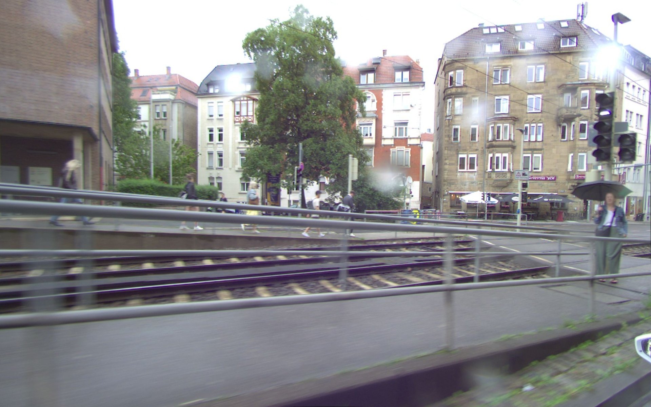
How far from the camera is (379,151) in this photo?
43974 millimetres

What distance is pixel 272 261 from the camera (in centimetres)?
777

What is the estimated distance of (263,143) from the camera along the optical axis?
2460 cm

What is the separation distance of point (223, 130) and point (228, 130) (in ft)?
2.29

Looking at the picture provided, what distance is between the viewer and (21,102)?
17.0m

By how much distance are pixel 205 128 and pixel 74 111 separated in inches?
1257

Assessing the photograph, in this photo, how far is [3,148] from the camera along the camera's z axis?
1672 centimetres

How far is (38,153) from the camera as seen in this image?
1741 centimetres

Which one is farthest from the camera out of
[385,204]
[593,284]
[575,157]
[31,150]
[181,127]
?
[181,127]

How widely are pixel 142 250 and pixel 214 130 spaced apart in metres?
43.5

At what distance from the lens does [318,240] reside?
11.4 metres

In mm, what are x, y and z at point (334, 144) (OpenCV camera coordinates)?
(450, -3943, 22167)

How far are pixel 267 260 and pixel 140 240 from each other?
11.9 feet

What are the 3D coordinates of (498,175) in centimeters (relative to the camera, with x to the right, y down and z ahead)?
(2050, -347, 4015)

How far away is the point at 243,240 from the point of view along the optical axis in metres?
10.1

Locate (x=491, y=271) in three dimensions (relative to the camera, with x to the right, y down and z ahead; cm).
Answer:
(359, 139, 733)

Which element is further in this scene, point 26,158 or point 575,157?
point 575,157

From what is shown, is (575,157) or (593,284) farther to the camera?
(575,157)

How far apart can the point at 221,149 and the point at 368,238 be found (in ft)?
135

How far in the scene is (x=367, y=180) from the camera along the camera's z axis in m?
23.9

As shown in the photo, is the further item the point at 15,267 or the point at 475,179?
the point at 475,179

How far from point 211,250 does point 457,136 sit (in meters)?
39.3

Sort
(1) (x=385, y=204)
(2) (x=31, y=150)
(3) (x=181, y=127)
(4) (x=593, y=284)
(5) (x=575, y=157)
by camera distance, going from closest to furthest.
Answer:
(4) (x=593, y=284)
(2) (x=31, y=150)
(1) (x=385, y=204)
(5) (x=575, y=157)
(3) (x=181, y=127)
